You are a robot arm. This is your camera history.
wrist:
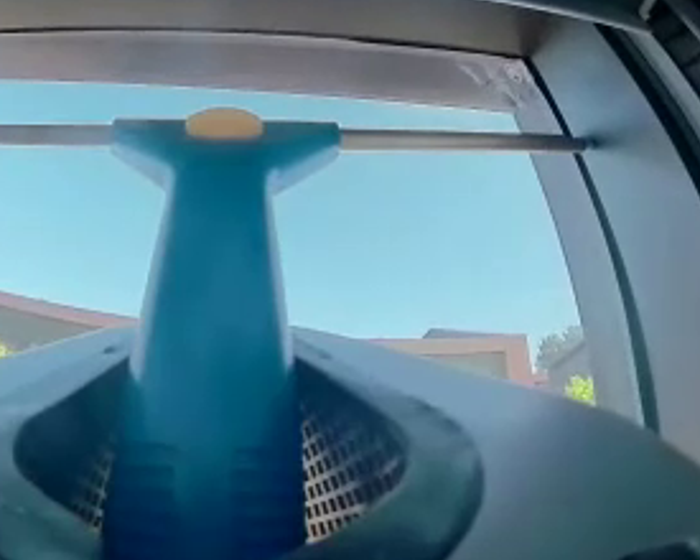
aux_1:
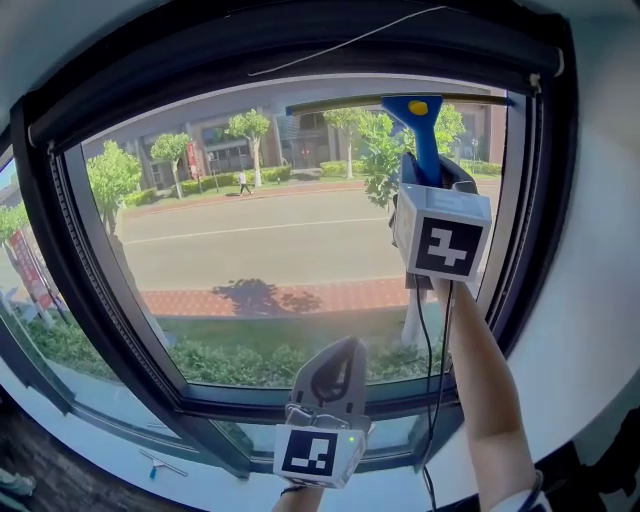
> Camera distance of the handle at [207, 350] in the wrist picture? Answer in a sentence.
The depth of the handle at [207, 350] in the wrist picture is 83 millimetres.
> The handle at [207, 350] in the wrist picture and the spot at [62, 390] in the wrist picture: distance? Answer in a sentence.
Measured in 3D, the distance from the handle at [207, 350] in the wrist picture to the spot at [62, 390] in the wrist picture is 31 millimetres.
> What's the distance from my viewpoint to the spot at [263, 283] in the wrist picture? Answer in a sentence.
The camera is separated from the spot at [263, 283] in the wrist picture by 93 millimetres.
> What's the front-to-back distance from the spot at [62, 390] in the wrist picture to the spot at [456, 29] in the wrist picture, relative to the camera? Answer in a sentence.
Relative to the spot at [62, 390] in the wrist picture, the spot at [456, 29] in the wrist picture is further back by 126 millimetres.
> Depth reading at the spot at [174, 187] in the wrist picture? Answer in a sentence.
From the lens, the spot at [174, 187] in the wrist picture is about 94 millimetres away.
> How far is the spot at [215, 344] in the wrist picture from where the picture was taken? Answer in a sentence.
Looking through the camera, the spot at [215, 344] in the wrist picture is about 84 millimetres away.
